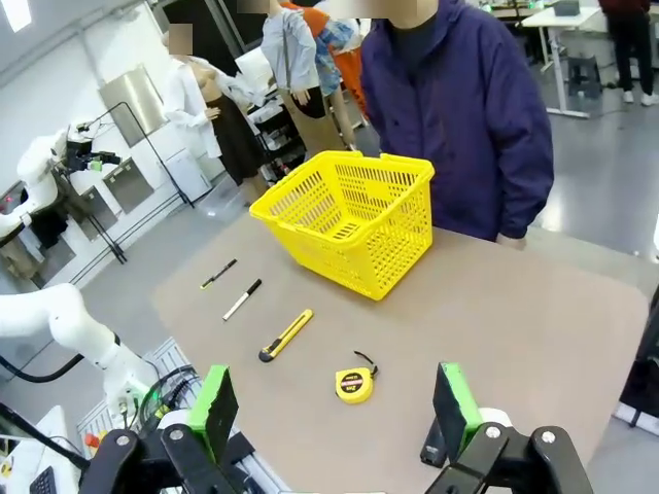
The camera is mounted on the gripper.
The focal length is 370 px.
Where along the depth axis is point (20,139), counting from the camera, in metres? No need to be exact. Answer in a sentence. I'd estimate 3.0m.
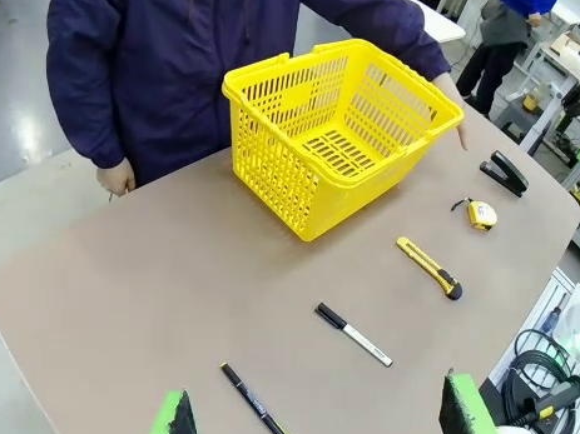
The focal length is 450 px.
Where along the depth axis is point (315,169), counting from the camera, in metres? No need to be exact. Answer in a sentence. I'd estimate 0.6m.
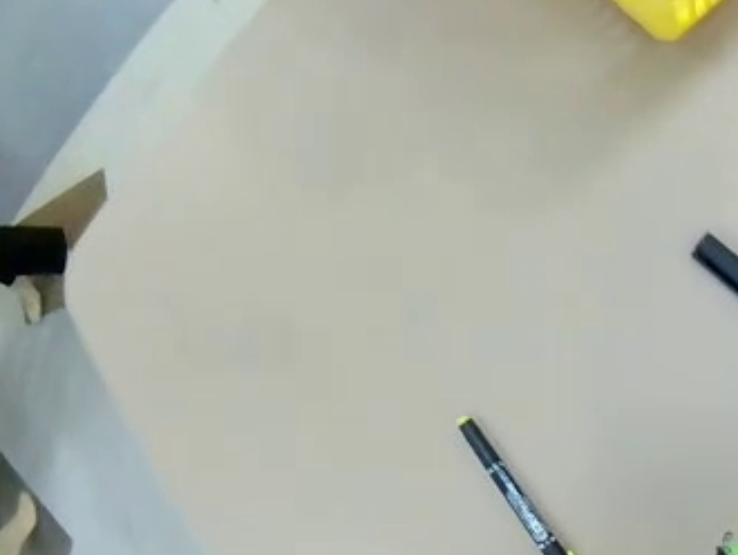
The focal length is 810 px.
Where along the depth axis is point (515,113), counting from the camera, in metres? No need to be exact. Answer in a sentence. I'd estimate 0.5m.
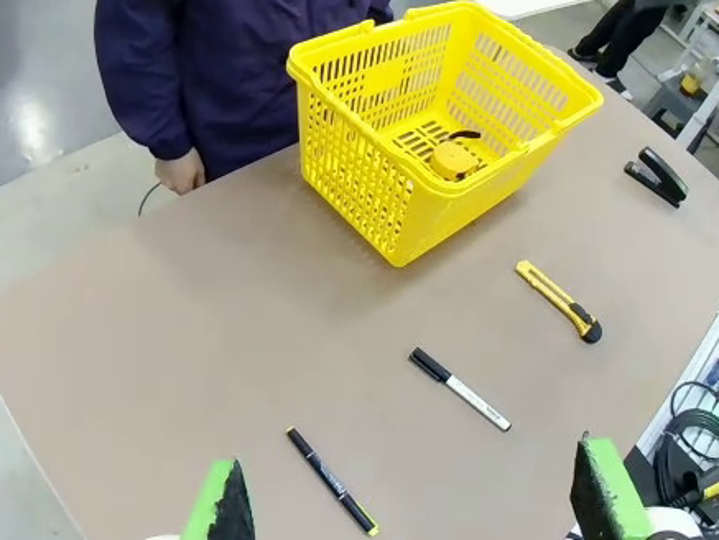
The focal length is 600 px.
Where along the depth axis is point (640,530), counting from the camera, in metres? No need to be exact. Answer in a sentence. I'd estimate 0.1m.
